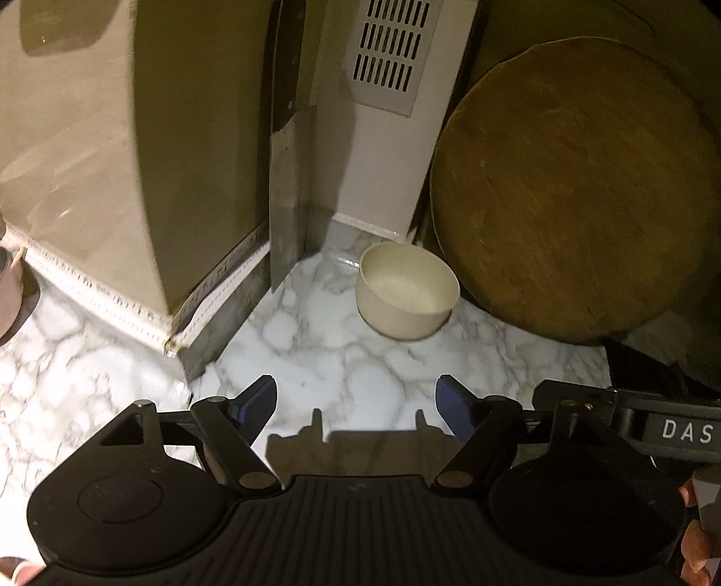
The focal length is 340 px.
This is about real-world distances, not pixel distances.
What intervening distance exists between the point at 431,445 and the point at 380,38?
0.393 m

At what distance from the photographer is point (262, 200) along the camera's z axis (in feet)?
1.046

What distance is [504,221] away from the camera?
329mm

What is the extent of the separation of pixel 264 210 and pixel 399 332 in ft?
0.618

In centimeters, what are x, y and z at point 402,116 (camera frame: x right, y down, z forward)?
(4.7, -19.3, 31.2)

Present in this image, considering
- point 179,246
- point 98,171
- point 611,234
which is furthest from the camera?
point 611,234

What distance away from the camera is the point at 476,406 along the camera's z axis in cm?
10.5

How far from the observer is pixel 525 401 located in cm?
33.5

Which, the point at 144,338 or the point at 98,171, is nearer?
the point at 98,171

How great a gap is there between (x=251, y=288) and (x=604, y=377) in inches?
18.97

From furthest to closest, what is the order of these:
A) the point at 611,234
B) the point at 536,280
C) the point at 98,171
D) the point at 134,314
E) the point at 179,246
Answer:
the point at 536,280
the point at 611,234
the point at 134,314
the point at 179,246
the point at 98,171

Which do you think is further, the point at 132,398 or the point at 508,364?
the point at 508,364

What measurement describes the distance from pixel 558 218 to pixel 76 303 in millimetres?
508

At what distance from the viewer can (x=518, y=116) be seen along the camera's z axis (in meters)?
0.253

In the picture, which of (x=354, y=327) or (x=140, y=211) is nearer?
(x=140, y=211)

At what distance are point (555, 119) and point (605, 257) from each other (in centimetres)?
16.7

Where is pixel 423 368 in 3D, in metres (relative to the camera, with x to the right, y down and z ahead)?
(0.068, 0.069, 0.342)

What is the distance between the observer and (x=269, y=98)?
24.1cm

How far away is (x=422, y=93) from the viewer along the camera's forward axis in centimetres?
28.9

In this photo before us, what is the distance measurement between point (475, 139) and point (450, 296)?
0.553 ft

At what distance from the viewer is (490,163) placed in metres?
0.294

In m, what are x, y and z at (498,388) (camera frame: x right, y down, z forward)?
(0.154, 0.095, 0.340)

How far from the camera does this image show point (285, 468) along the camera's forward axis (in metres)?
0.243
